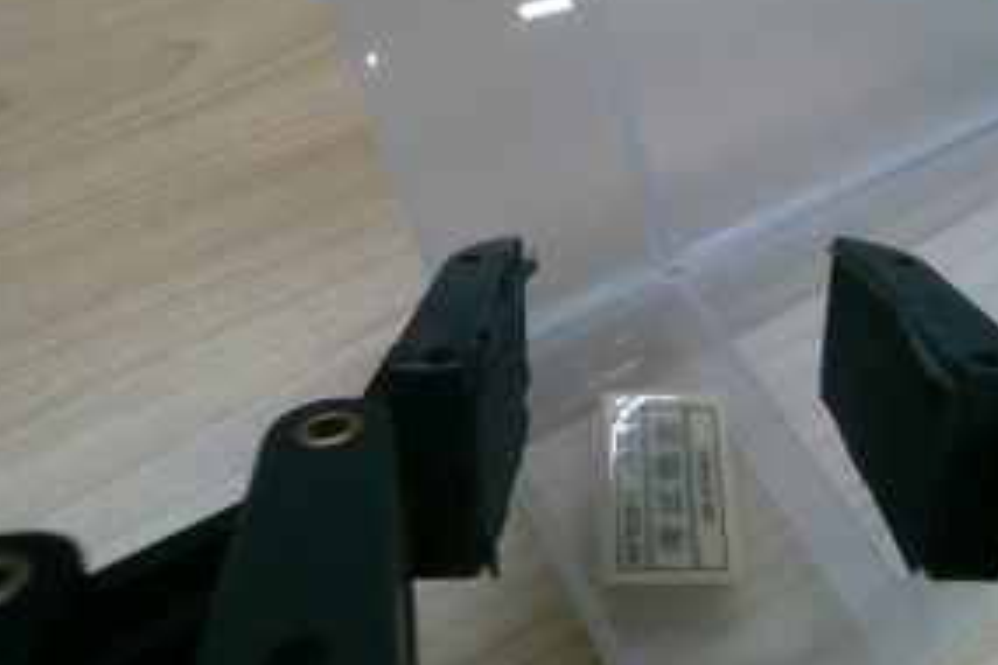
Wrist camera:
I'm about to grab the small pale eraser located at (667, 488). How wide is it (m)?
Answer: roughly 0.024 m
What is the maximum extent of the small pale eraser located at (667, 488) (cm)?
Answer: roughly 3.4 cm
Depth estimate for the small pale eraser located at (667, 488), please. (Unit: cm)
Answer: roughly 13.8 cm
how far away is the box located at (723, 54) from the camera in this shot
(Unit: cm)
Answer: roughly 14.3 cm
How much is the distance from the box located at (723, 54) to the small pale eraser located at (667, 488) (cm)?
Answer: roughly 8.1 cm
